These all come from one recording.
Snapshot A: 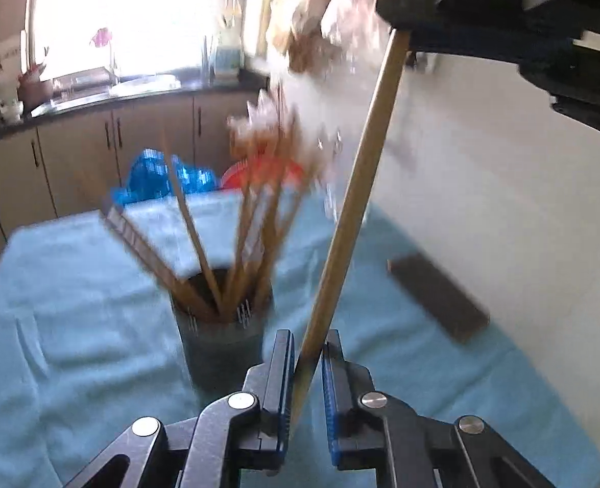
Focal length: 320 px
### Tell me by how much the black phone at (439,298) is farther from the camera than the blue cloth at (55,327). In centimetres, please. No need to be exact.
12

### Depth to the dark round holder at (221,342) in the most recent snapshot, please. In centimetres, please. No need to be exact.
22

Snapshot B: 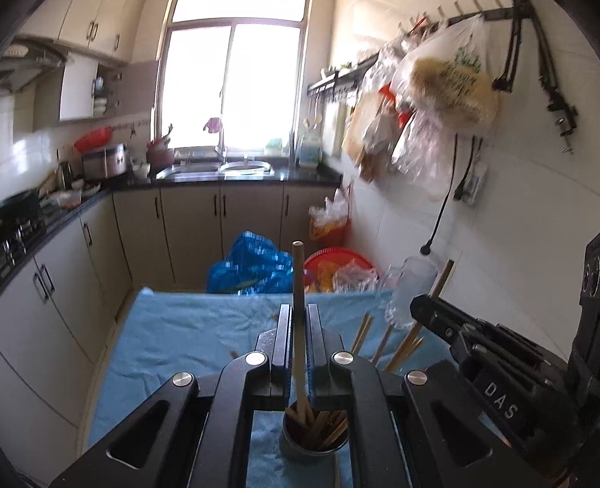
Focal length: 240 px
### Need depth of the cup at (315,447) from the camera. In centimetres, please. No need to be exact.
21

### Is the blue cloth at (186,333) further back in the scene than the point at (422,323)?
yep

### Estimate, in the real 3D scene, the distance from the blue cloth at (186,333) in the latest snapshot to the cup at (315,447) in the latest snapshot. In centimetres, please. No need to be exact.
33

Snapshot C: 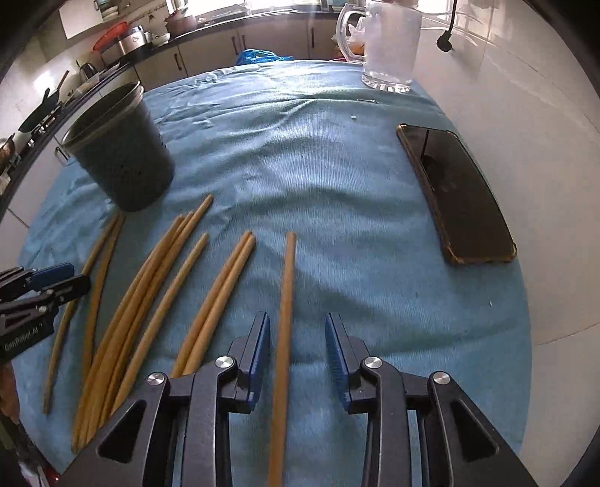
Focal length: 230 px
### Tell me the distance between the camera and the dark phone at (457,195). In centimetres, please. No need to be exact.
15

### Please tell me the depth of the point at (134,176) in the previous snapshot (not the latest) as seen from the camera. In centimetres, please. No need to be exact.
125

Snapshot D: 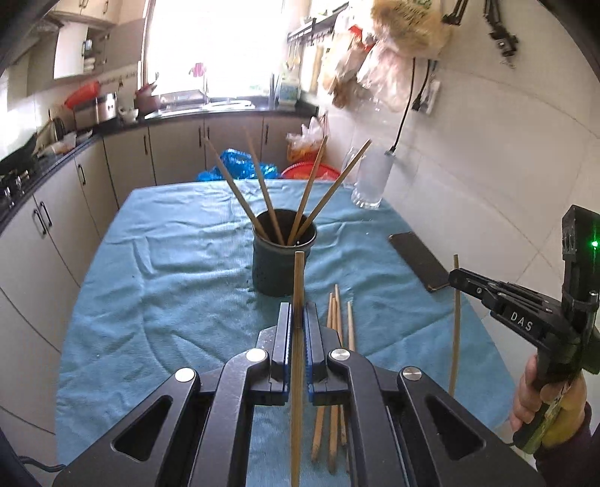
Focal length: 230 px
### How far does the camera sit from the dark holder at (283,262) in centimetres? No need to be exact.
28

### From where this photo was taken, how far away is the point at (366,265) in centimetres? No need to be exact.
41

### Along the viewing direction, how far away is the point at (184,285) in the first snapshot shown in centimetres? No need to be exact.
24

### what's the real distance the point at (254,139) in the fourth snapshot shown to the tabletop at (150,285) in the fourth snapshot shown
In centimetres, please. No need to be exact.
128

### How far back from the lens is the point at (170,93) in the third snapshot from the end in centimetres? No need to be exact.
141

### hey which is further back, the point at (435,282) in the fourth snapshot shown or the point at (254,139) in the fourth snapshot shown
point at (254,139) in the fourth snapshot shown

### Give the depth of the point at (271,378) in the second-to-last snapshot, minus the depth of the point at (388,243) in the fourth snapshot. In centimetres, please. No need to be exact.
-36

